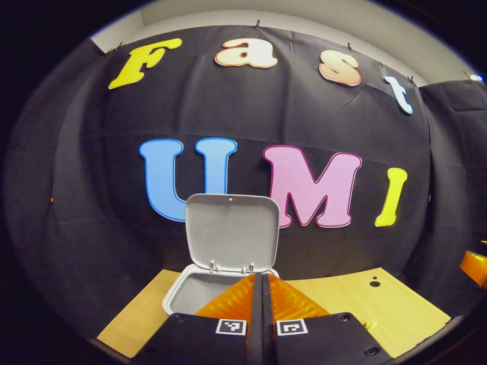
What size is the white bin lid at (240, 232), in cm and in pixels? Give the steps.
Real span ≈ 19.4 cm
Endpoints: (186, 230), (278, 234)
Apparent span = √((278 − 186)² + (234 − 230)²) = 92 px
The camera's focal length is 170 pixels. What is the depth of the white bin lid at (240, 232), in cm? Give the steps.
Distance = focal length × real span / apparent span = 170 × 19.4 / 92 = 35.8 cm
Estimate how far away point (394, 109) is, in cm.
53.4
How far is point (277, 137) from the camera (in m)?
0.52
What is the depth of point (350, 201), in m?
0.60
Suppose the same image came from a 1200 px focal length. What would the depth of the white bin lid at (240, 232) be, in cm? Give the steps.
Distance = focal length × real span / apparent span = 1200 × 19.4 / 92 = 253.0 cm
